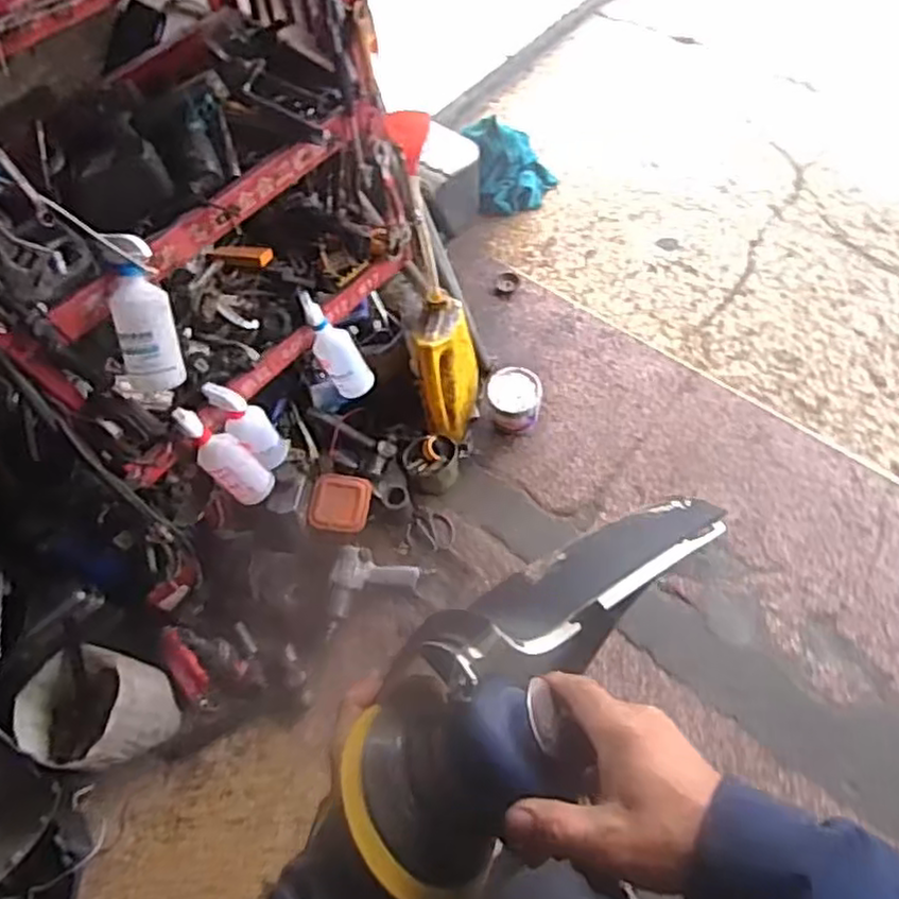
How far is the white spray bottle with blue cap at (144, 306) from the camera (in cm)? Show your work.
Endpoints: (122, 234), (160, 396)
Actual span ≈ 22.8 cm
Apparent span = √((160 − 122)² + (396 − 234)²) = 166 px
Focal length ≈ 710 px
Distance from the camera = focal length × actual span / apparent span = 710 × 22.8 / 166 = 97.5 cm
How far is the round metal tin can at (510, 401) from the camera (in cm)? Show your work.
Endpoints: (512, 366), (512, 436)
Actual span ≈ 16.1 cm
Apparent span = 436 − 366 = 70 px
Distance from the camera = focal length × actual span / apparent span = 710 × 16.1 / 70 = 163.3 cm
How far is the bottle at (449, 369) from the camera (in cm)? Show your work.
Endpoints: (431, 302), (464, 443)
Actual span ≈ 32.2 cm
Apparent span = √((464 − 431)² + (443 − 302)²) = 145 px
Distance from the camera = focal length × actual span / apparent span = 710 × 32.2 / 145 = 157.7 cm
